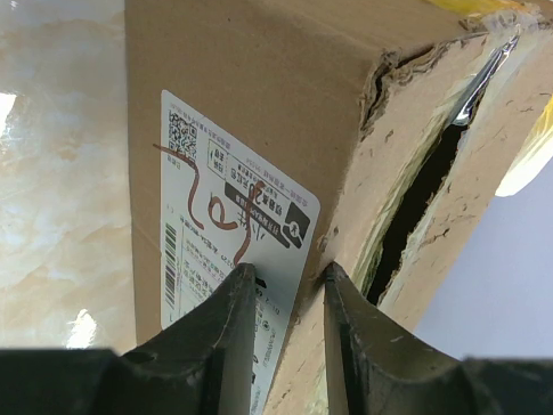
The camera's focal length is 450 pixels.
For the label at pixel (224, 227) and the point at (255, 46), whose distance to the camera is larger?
label at pixel (224, 227)
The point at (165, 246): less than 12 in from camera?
yes
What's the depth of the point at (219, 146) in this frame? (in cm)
13.6
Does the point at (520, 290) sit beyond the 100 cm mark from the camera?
no
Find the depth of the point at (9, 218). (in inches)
6.6
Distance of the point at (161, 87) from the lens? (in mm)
151
